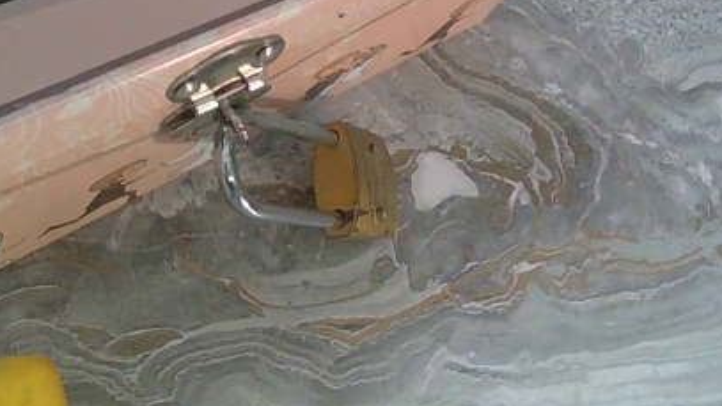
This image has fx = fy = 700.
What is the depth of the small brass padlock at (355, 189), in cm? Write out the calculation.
Physical span ≈ 2.9 cm
Edge pixels: (355, 126), (355, 236)
Span in pixels = 236 − 126 = 110 px
Distance from the camera = focal length × physical span ÷ span in pixels = 700 × 2.9 ÷ 110 = 18.5 cm
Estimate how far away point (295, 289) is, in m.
0.188
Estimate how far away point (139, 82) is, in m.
0.109
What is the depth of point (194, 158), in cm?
17.7
